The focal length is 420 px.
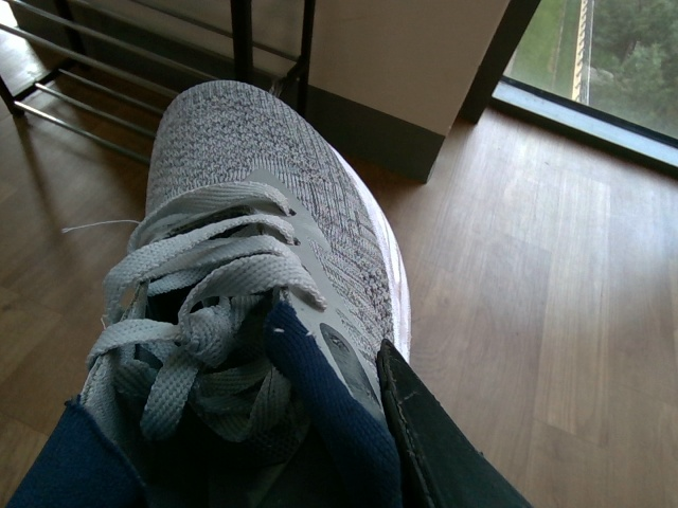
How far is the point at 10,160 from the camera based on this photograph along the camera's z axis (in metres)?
0.746

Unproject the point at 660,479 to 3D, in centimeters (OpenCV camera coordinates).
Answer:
(44.7, 30.8, 58.3)

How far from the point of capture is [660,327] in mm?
742

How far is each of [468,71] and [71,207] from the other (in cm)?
68.7

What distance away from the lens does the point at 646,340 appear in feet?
2.364

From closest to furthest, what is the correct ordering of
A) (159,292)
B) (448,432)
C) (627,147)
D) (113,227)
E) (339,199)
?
(448,432), (159,292), (339,199), (113,227), (627,147)

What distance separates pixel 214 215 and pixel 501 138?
98.6 cm

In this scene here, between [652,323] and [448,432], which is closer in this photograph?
[448,432]

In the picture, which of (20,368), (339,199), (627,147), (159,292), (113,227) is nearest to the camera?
(159,292)

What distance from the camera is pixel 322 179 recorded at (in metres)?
0.146

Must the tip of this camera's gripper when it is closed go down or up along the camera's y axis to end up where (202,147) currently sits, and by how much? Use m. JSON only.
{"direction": "up", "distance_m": 0.064}

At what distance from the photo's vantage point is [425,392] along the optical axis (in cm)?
7.6

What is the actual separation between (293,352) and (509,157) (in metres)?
0.974

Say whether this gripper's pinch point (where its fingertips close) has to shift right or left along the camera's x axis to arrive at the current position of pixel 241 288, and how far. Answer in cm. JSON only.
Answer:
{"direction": "left", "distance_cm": 2.7}

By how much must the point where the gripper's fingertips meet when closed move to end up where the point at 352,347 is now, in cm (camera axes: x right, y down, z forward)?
(-0.5, -0.5, -1.9)

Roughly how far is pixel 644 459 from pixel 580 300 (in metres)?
0.261

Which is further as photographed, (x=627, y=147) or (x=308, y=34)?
(x=627, y=147)

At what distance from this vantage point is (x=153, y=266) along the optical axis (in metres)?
0.093

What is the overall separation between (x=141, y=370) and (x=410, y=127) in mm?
767

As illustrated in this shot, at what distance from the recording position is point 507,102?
1027 millimetres

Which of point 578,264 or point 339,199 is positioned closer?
point 339,199

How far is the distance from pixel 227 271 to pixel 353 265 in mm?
49

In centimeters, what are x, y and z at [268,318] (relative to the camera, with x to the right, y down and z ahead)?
(-1.3, 1.1, 7.8)

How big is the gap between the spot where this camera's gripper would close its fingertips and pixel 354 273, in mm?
30

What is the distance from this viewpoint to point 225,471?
92 mm

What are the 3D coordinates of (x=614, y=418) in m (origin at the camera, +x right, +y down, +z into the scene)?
(0.413, 0.240, 0.626)

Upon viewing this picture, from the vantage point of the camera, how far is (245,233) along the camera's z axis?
105mm
